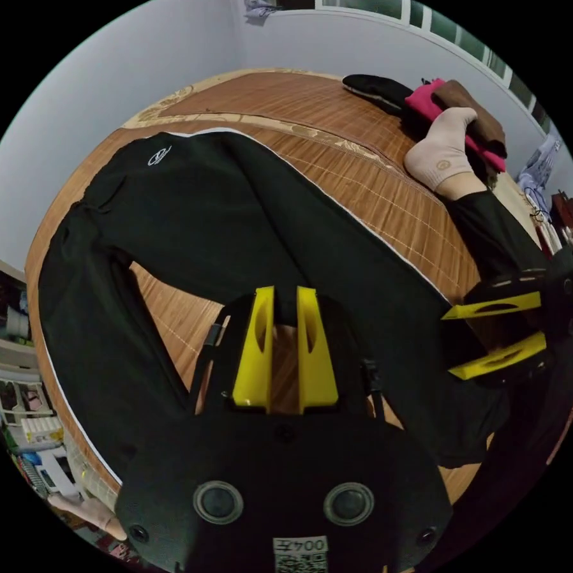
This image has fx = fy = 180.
the spot at (248,280) camera depth:
0.190 metres.
Euclidean distance the spot at (248,280) to the spot at (294,394):
0.130 metres.
measured depth of the spot at (294,394):
0.168 metres.
the spot at (332,166) range from camera:
0.269 metres.
camera depth of the spot at (415,209):
0.244 metres.
